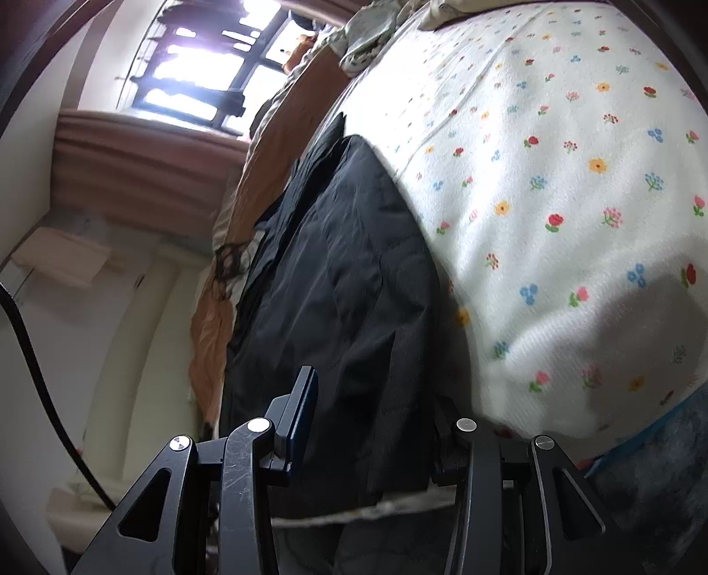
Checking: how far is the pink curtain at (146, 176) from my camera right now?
127 cm
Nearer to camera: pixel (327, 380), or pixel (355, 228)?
pixel (327, 380)
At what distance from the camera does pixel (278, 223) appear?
55 cm
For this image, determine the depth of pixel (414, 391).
9 cm
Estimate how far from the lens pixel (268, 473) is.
6 cm
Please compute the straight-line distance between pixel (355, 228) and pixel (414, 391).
12 cm
